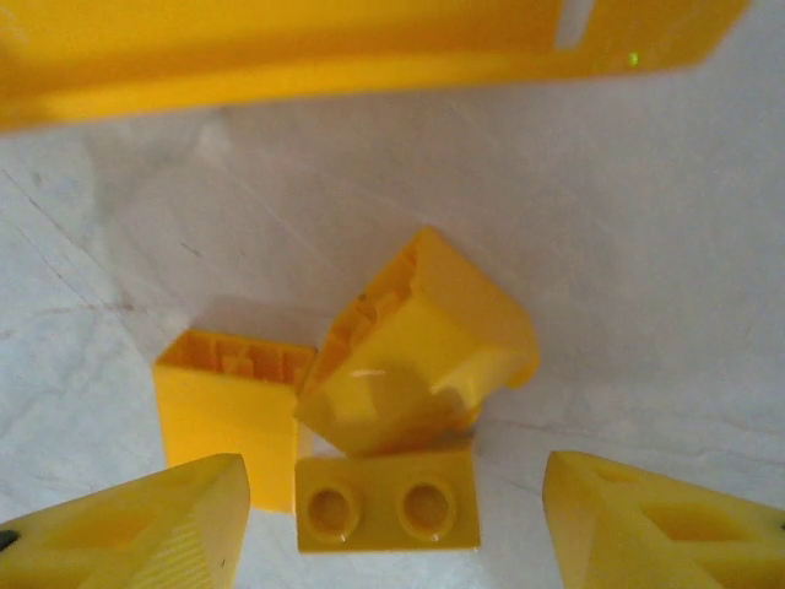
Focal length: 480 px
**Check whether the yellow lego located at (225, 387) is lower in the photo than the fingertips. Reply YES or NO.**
NO.

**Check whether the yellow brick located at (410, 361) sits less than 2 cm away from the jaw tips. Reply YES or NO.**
NO

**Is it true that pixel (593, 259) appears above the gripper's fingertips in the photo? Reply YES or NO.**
YES.

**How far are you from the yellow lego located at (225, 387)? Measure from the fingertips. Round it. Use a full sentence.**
Right now, the yellow lego located at (225, 387) is 4 cm from the gripper tips.

